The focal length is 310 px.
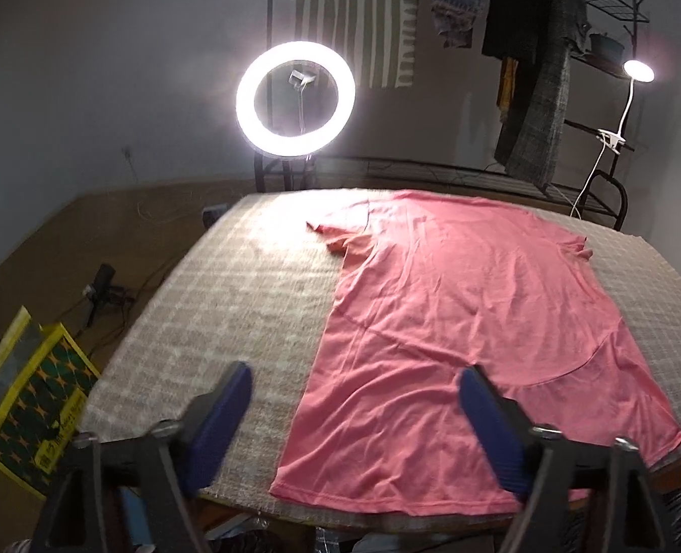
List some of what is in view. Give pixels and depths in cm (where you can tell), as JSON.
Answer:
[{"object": "ring light", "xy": [295, 98]}, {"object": "checked desk", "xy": [230, 309], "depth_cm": 40.6}]

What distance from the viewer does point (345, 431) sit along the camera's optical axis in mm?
262

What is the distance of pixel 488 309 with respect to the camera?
389 mm

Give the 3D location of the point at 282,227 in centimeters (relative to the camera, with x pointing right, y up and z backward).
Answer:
(-11.1, 9.6, -59.1)

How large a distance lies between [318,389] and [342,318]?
0.106 meters

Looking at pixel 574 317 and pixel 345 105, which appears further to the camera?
pixel 345 105

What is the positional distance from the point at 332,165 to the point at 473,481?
4.373 feet

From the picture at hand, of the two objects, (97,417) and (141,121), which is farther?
(141,121)

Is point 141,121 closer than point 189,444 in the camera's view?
No

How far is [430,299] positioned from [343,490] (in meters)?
0.269

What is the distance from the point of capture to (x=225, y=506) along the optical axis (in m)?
0.214

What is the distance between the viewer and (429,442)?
248mm

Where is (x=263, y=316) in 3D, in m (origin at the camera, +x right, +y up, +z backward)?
(-0.100, -0.051, -0.396)

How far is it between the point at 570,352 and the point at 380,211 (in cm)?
44.3

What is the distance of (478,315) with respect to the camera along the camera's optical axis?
0.379m

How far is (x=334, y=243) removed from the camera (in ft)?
1.681

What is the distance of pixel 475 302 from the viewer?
40.0cm

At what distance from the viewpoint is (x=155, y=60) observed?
1.083m
